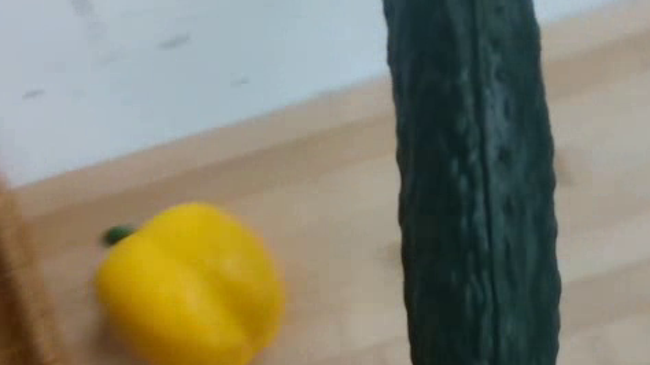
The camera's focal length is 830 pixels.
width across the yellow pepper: 8 cm.
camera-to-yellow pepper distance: 35 cm.
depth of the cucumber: 15 cm.
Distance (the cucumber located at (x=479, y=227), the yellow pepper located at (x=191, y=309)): 22 cm.
